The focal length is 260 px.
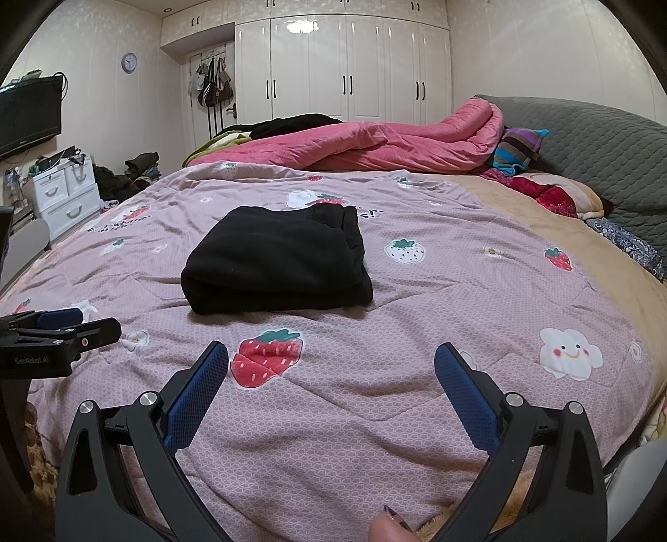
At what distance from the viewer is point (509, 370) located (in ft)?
0.517

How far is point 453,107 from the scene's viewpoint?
2.207 metres

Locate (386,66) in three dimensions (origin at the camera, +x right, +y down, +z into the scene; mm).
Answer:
(575, -2186, 2001)

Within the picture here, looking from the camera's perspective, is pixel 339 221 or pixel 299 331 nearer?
pixel 299 331

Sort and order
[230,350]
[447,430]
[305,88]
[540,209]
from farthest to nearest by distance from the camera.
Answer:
[305,88] > [540,209] > [230,350] > [447,430]

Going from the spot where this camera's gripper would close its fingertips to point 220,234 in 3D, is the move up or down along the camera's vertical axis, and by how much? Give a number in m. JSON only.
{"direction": "up", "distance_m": 0.083}

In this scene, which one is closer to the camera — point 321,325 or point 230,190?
point 321,325

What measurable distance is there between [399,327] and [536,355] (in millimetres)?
136

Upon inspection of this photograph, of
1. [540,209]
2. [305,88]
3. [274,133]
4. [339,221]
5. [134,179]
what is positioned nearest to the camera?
[339,221]

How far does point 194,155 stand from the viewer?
1.139m

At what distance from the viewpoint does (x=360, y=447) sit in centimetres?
12.8

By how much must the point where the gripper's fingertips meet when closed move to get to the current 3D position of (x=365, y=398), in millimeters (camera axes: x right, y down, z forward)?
(22, 49, 29)

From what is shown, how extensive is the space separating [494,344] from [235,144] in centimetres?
133.9

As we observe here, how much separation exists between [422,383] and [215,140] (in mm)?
1494

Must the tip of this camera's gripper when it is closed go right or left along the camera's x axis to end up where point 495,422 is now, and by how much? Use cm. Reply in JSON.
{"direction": "right", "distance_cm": 4.9}

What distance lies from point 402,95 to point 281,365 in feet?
9.615

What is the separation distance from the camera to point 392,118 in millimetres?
2346

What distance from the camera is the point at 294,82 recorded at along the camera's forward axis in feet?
6.872

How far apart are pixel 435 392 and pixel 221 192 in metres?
0.697

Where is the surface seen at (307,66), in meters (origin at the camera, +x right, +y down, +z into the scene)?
(-0.257, -2.151, 1.993)

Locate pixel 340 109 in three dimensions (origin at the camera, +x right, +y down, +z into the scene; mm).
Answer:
(95, -1733, 2290)

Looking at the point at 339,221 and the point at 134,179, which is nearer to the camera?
the point at 339,221

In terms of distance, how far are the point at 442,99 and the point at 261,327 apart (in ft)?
10.144

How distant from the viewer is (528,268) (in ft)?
1.006

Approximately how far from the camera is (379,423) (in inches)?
5.58

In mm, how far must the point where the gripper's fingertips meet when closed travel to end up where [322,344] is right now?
79

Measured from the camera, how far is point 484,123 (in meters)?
1.122
